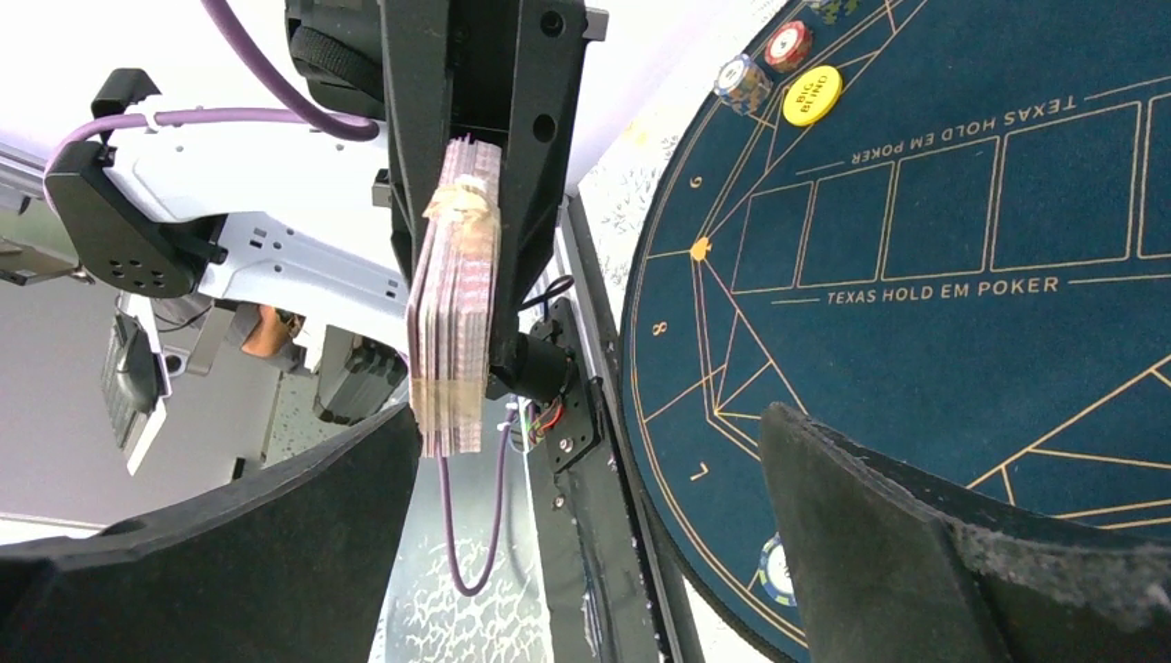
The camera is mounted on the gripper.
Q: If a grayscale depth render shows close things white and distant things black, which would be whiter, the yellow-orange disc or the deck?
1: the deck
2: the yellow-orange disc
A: 1
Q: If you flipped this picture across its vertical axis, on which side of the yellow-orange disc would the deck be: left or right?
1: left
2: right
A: 2
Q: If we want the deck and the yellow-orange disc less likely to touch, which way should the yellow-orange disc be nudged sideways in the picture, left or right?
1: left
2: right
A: 2
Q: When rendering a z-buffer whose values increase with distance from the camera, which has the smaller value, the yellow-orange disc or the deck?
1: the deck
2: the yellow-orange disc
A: 1
